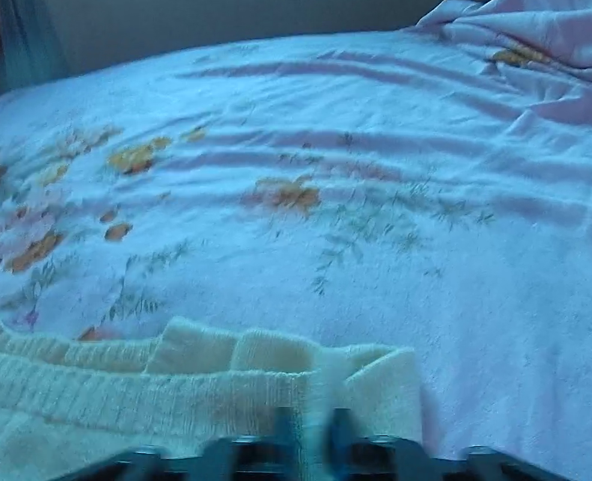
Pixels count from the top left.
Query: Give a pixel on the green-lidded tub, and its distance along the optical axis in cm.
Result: I can't tell, because I don't see any green-lidded tub.
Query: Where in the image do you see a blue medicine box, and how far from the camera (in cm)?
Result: There isn't a blue medicine box in this view.
